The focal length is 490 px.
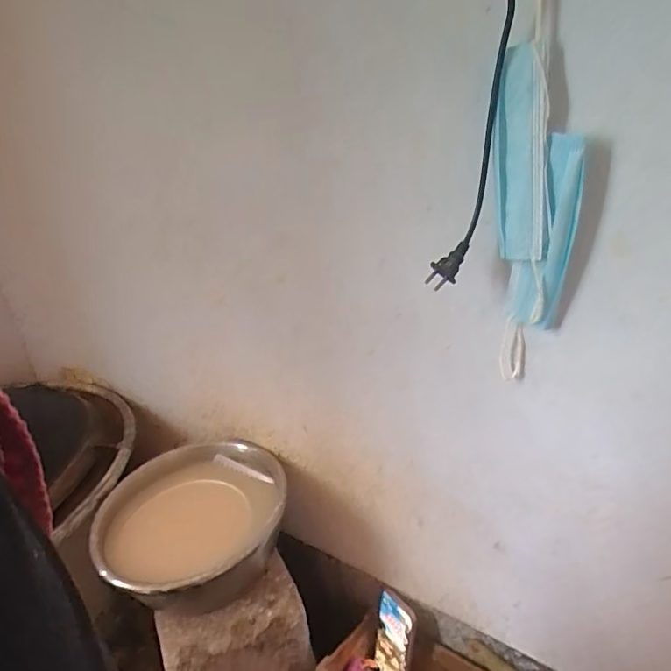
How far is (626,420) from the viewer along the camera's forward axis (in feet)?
1.505

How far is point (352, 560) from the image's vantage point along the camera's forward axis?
2.785 feet

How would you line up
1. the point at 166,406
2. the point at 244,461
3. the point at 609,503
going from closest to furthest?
1. the point at 609,503
2. the point at 244,461
3. the point at 166,406

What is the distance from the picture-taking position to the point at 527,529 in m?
0.581

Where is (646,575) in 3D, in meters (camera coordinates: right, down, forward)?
(0.325, 0.252, 0.512)

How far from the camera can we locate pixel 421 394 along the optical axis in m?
0.609

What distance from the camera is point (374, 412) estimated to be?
667mm

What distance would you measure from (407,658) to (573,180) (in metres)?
0.729

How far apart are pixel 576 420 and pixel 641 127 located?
270mm

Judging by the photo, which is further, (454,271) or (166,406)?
(166,406)

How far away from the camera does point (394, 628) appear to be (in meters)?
0.759

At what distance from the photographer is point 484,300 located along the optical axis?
49.5 cm

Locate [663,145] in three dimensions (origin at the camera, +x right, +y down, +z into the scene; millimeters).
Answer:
(246, -142, 367)

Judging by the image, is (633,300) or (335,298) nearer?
(633,300)

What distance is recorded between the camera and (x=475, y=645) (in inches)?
28.30

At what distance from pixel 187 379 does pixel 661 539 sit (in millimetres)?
777

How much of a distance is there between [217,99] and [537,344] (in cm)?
36.0

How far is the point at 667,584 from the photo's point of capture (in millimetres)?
501

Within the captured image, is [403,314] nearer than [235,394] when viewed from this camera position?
Yes

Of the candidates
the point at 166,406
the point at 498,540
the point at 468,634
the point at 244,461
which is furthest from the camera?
the point at 166,406

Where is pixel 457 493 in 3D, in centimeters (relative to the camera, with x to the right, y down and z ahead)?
(15.6, 20.2, 62.3)

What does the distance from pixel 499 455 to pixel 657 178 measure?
323 mm

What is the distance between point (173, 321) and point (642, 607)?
2.608ft
